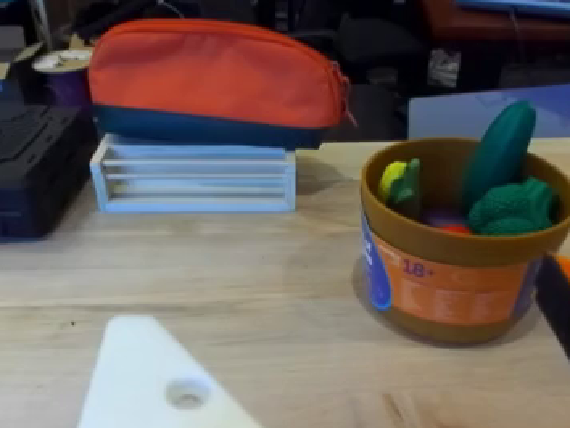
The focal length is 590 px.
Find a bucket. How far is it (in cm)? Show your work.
Location: (450, 280)
Opposite edges: (364, 241), (562, 241)
Span in the image = 562 − 364 = 198 px
Actual span ≈ 12.0 cm
Distance = focal length × actual span ÷ span in the image = 590 × 12.0 ÷ 198 = 35.8 cm
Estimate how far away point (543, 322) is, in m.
0.422
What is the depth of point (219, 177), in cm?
54.6
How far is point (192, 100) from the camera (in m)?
0.524
